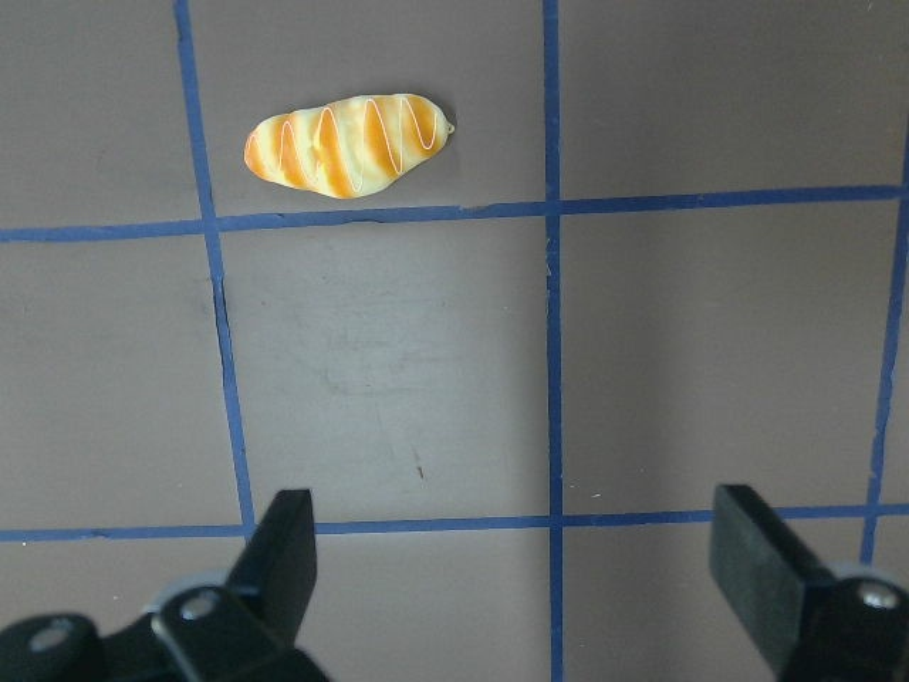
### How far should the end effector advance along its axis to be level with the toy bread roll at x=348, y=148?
Approximately 10.8 in.

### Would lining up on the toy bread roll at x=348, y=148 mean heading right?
no

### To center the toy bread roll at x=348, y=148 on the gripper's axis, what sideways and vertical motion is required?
3.5 in to the left and 4.0 in up.

